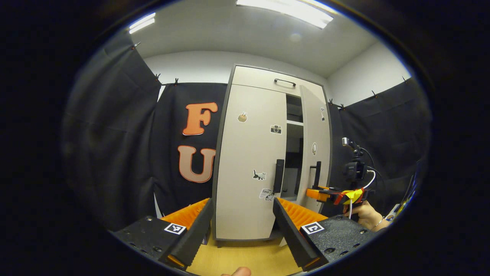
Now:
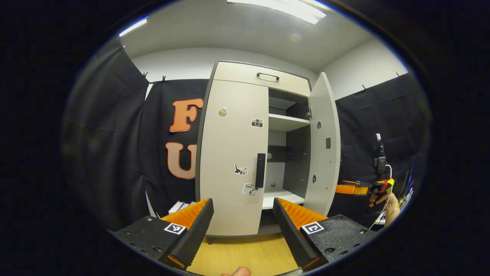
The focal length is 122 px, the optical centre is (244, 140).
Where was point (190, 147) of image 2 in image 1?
[203, 151]
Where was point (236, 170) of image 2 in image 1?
[255, 175]
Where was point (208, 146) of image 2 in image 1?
[227, 150]
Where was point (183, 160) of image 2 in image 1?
[195, 163]
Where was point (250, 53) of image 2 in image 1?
[262, 58]
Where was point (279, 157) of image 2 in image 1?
[294, 163]
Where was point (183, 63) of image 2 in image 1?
[195, 67]
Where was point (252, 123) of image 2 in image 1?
[271, 129]
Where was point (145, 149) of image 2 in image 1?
[156, 151]
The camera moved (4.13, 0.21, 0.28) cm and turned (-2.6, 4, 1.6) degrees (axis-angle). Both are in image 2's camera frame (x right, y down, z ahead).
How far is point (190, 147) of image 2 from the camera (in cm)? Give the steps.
Match in image 1: (203, 151)
Lens distortion: small
With the camera's turn undone = (203, 151) rotated by (2.6, -4, -1.6) degrees = (194, 147)
Shift in x = 194 − 190 = 4 px, too small to triangulate
Estimated depth ≈ 87.7 cm
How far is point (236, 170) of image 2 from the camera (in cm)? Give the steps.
Match in image 1: (255, 175)
Lens distortion: too large to triangulate
Estimated depth ≈ 44.0 cm
